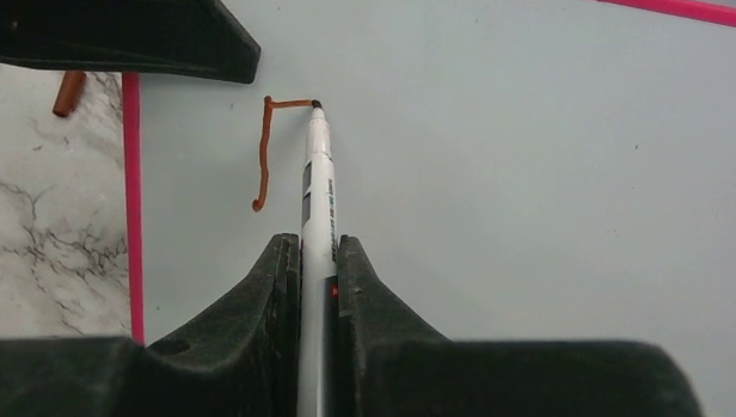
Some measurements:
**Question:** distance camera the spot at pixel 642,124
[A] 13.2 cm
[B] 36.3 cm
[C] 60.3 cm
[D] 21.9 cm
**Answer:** D

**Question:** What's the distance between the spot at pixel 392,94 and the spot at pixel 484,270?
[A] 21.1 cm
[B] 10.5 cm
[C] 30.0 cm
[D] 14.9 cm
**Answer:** B

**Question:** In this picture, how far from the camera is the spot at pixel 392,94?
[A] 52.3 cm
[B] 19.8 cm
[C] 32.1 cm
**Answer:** B

